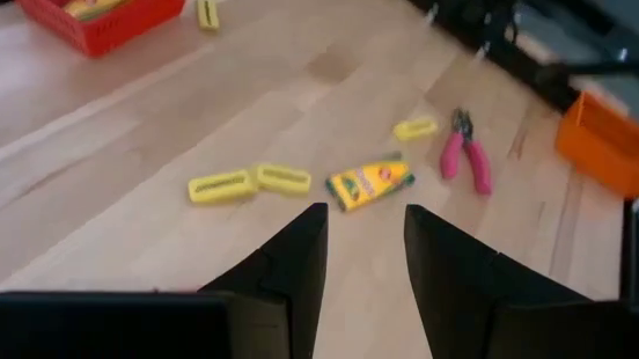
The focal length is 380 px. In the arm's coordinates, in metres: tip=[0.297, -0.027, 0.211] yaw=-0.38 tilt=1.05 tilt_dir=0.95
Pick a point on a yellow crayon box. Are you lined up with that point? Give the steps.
Yellow crayon box: pixel (358, 185)
Spot straight below the gripper: (229, 351)
Error right in the image ≈ 0.106 m
Error up in the image ≈ 0.159 m
Image right, in the arm's axes = (cos(yaw), sin(yaw)) = (cos(-0.38), sin(-0.38)) = (0.929, -0.371)
Image up, in the arm's axes = (-sin(yaw), cos(yaw)) = (0.371, 0.929)
Move = error right · image right + error up · image up = 0.106 · (0.929, -0.371) + 0.159 · (0.371, 0.929) = (0.157, 0.108) m
Goal = tip + move = (0.297, -0.027) + (0.157, 0.108) = (0.454, 0.081) m
Length of the move = √(0.157² + 0.108²) = 0.191 m
Lined up (within 0.02 m)? 0.191 ≥ 0.02, so no
